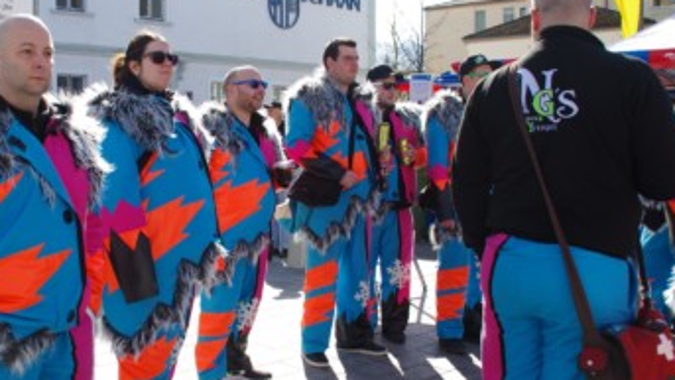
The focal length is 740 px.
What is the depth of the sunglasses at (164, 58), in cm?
287.4
